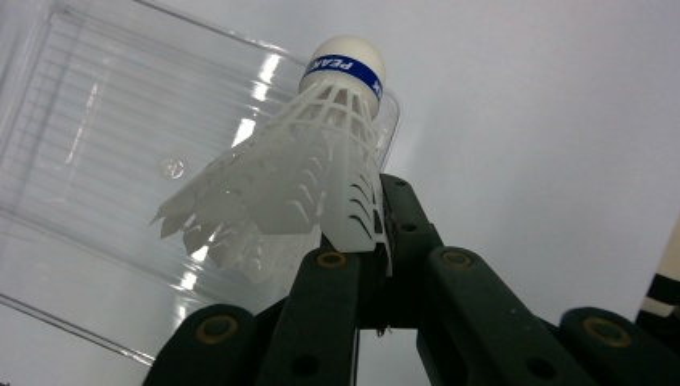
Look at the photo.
Report the depth value at the spot at (277, 110). (in millimetres) Reply in plain English. The spot at (277, 110) has a depth from the camera of 231 mm.
For the spot at (492, 238) and the spot at (442, 277), how much farther from the camera is the first? (in millimetres) Reply in plain English. The spot at (492, 238) is farther from the camera than the spot at (442, 277) by 158 mm.
I'd like the distance from the camera to the spot at (447, 256). (in millimetres) Reply in plain English. The range from the camera to the spot at (447, 256) is 75 mm.
Tell me the distance from the viewpoint to the spot at (436, 151). (in millimetres) Reply in plain English. The spot at (436, 151) sits 227 mm from the camera.
Tell me the distance from the viewpoint to the spot at (507, 74). (in millimetres) Reply in plain English. The distance from the camera to the spot at (507, 74) is 223 mm.
Judging from the image, how far is the spot at (436, 151) from the spot at (447, 256)? (in millimetres) Reply in plain English. A string stretched from the spot at (436, 151) to the spot at (447, 256) would measure 162 mm.
